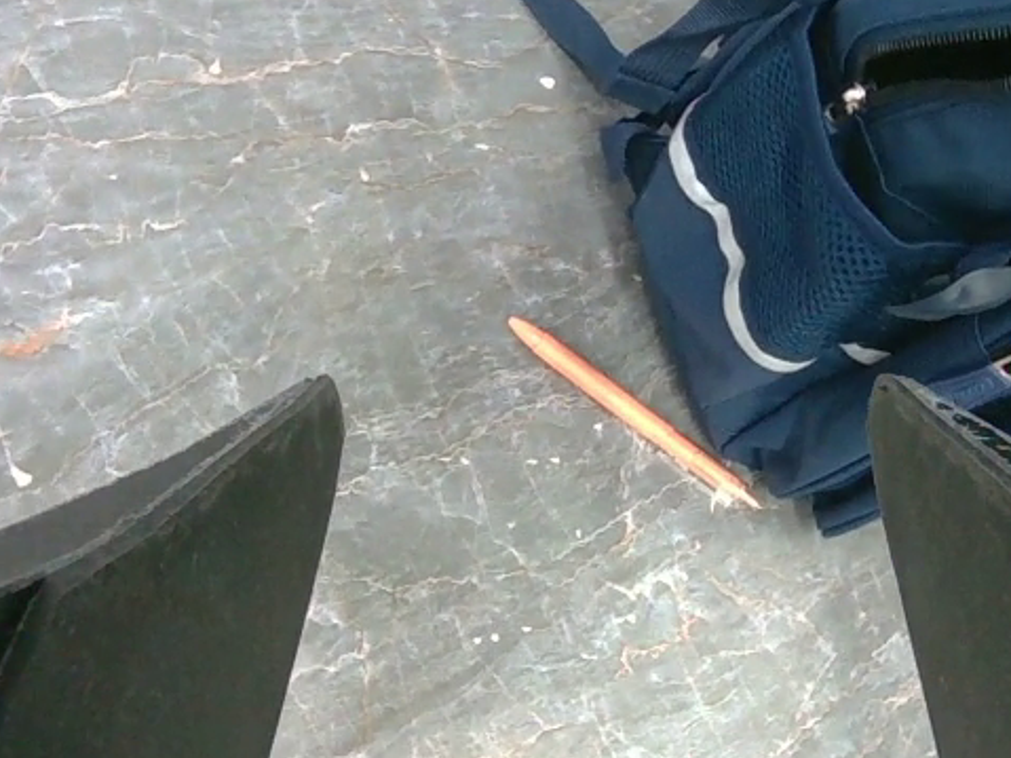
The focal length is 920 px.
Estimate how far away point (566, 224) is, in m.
0.45
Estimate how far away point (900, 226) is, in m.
0.27
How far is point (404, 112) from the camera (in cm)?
43.2
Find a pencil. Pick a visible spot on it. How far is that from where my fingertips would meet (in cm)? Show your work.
Where the fingertips would meet: pixel (606, 402), depth ≈ 14.9 cm
Pencil: pixel (562, 359), depth ≈ 41.3 cm
Forward = object depth - fingertip depth = 41.3 - 14.9 = 26.4 cm
Right of the fingertips ≈ -2.3 cm
Down from the fingertips ≈ 1.4 cm
Straight-line distance = sqrt(forward^2 + right^2 + down^2) = sqrt(26.4^2 + (-2.3)^2 + 1.4^2) = 26.5 cm
